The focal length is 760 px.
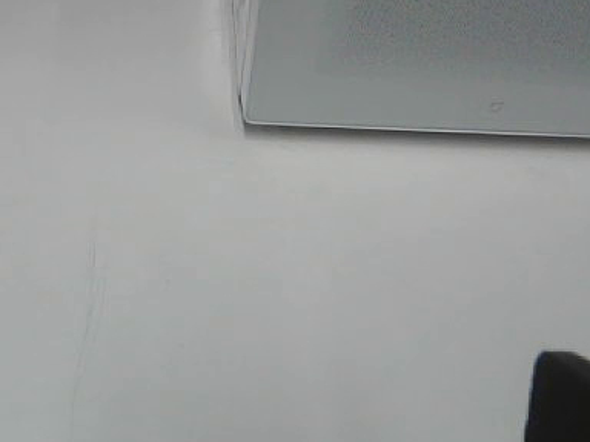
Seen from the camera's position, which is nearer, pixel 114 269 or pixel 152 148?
pixel 114 269

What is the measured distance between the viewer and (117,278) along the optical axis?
45.0 cm

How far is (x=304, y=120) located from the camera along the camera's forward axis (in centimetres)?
54.1

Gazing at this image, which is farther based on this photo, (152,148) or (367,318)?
(152,148)

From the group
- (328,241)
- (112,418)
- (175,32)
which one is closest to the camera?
(112,418)

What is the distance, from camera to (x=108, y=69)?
1.919 ft

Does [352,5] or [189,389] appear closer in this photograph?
[189,389]

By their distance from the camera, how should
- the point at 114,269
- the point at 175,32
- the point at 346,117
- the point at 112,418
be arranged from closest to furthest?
1. the point at 112,418
2. the point at 114,269
3. the point at 346,117
4. the point at 175,32

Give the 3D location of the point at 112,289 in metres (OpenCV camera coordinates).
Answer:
(-0.109, 0.041, 0.444)

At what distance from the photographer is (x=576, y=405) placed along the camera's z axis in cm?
11.0

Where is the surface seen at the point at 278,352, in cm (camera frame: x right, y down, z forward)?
(-0.9, 7.5, 43.0)

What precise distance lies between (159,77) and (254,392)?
283 millimetres

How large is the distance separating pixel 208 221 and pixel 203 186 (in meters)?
0.033

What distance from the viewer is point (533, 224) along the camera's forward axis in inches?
20.77

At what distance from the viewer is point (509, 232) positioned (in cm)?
51.9

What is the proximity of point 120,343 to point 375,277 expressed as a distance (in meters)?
0.163

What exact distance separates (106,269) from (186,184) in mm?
89

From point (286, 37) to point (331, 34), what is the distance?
0.029 meters

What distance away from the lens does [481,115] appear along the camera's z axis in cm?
55.4

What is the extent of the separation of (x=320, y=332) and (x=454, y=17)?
0.215 m

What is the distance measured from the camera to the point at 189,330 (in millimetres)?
432

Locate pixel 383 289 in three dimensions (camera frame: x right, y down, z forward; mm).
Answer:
(54, 42, 473)

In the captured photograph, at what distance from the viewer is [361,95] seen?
0.530 m
